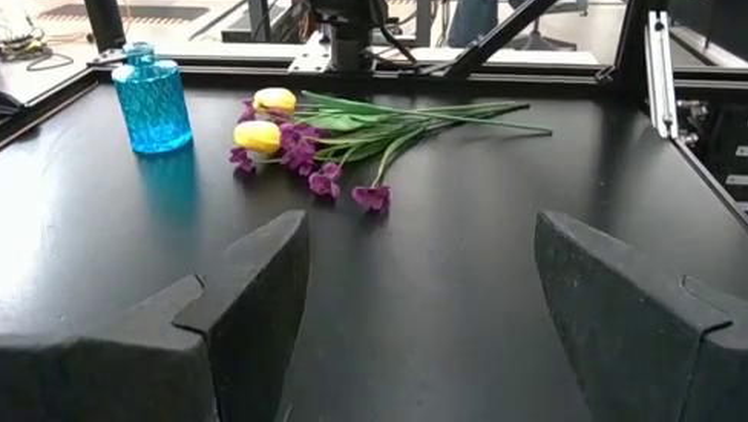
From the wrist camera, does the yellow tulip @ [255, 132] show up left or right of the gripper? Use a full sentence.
Relative to the gripper, the yellow tulip @ [255, 132] is on the left.
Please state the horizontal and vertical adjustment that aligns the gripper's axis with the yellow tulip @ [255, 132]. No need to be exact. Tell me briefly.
The gripper should go 5 inches left and 4 inches down.
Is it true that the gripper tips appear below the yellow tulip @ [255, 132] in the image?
Yes.
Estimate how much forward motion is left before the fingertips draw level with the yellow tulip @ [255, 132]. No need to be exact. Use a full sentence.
For the fingertips to be even with the yellow tulip @ [255, 132], the arm must advance 14 inches.
